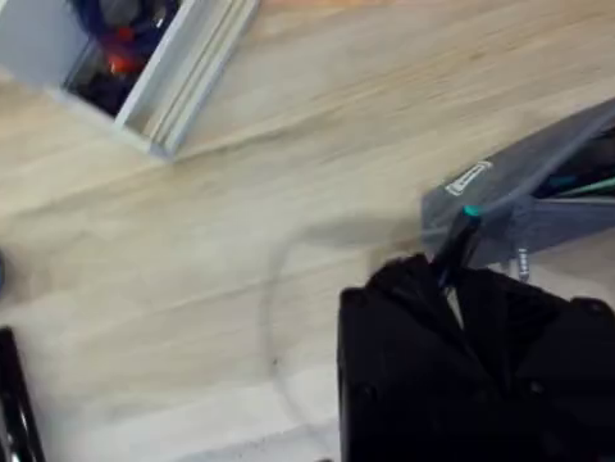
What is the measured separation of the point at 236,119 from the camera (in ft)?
1.522

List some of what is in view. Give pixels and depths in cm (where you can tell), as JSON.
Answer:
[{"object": "pen", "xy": [460, 238]}, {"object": "open bag", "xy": [566, 193]}, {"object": "grey box", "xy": [118, 50], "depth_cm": 44.1}]

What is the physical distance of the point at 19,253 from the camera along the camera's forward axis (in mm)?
497

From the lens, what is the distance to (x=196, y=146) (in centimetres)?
47.0

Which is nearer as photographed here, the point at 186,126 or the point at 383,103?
the point at 383,103

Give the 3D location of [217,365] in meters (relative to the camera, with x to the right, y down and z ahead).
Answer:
(-0.086, 0.129, 0.453)

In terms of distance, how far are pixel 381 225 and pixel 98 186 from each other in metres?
0.289

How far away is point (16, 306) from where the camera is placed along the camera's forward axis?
19.46 inches

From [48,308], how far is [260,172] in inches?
10.19

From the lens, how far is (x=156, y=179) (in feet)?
1.559

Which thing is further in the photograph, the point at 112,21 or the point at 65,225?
the point at 65,225

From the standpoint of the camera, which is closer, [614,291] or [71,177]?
[614,291]

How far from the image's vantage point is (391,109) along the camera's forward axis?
1.435 ft

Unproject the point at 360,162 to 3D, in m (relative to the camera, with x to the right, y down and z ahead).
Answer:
(0.051, -0.065, 0.440)

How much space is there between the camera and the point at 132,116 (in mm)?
442

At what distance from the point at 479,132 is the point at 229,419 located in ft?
1.167

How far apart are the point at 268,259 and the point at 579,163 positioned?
28.5 centimetres

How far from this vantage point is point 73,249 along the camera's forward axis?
0.487 metres
